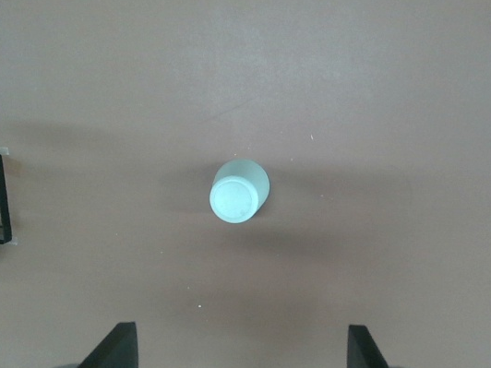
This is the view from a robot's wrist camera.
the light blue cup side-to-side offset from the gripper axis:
left by 0.8 inches
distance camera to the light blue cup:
16.1 inches
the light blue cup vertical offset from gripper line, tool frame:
up by 1.8 inches
